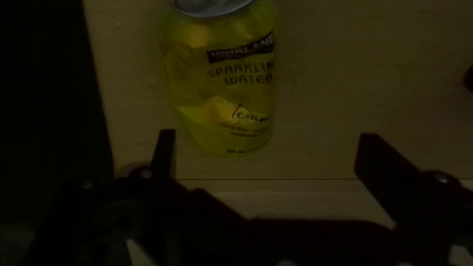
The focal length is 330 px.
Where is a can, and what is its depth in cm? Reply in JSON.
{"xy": [220, 21], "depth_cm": 17.2}
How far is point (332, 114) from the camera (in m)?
0.30
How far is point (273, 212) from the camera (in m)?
0.42
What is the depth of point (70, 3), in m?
0.21
